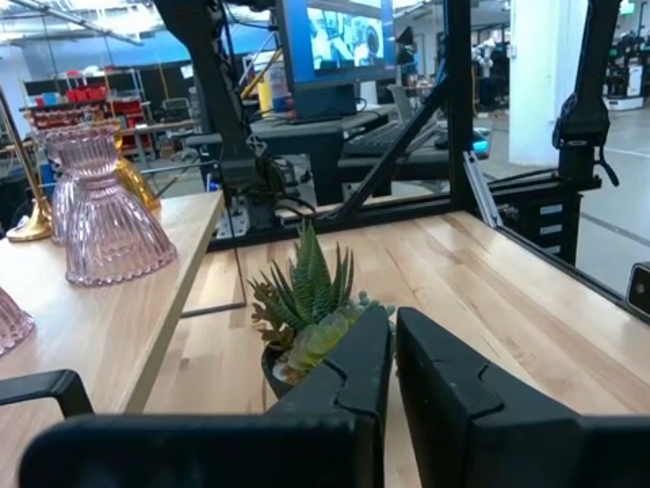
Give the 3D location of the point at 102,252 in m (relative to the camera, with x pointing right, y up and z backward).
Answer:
(-0.139, -0.006, -0.283)

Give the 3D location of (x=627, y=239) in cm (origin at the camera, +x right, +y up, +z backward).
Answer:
(154.9, 2.5, -214.0)

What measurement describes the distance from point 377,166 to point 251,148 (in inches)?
8.83

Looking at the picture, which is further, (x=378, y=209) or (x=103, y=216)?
(x=378, y=209)

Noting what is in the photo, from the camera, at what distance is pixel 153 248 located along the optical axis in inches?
11.79

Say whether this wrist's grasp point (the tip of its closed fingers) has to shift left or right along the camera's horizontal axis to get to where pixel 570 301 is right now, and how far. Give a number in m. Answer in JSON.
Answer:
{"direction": "right", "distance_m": 0.252}

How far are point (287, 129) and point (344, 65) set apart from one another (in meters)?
0.28

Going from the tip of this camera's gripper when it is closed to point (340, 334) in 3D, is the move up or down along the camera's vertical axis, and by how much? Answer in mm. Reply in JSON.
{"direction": "down", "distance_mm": 40}

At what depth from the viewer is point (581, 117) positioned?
2.505 ft

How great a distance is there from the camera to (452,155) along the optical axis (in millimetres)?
757

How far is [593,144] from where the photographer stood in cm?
78.0

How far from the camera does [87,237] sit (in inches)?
11.26

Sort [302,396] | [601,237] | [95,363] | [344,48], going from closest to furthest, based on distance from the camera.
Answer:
1. [302,396]
2. [95,363]
3. [344,48]
4. [601,237]

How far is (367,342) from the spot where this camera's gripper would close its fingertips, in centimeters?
2.7

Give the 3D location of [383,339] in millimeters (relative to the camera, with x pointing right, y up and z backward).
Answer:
(12, -19, -85)

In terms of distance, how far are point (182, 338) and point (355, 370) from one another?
477 millimetres

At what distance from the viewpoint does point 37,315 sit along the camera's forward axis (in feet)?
0.82

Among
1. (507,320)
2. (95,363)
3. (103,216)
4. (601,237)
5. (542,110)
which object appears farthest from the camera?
(542,110)

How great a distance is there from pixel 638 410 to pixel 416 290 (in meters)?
0.27

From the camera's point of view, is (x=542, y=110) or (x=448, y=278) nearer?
(x=448, y=278)

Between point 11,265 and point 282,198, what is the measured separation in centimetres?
46.4

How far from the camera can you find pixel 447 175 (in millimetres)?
836

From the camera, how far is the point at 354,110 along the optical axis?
1231 millimetres

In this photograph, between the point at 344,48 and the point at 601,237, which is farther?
the point at 601,237

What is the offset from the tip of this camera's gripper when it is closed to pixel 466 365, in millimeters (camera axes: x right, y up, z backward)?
(7, 0, 37)

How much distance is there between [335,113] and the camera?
1.19 meters

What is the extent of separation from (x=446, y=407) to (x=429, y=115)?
28.67 inches
